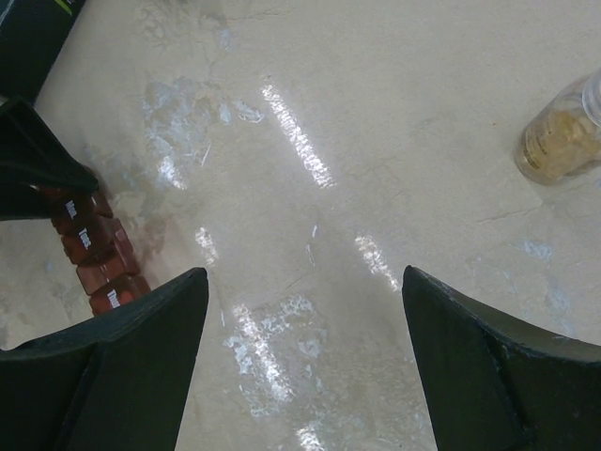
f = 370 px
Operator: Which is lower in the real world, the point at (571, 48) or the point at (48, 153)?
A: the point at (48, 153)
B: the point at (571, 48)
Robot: B
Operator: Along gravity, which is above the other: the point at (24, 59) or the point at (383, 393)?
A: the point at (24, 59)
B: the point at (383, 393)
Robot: A
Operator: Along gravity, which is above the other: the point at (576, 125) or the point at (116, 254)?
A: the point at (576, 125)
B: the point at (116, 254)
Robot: A
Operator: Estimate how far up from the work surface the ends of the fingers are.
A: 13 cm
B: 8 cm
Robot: A
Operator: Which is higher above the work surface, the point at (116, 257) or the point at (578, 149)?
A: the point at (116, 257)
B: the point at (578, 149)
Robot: B
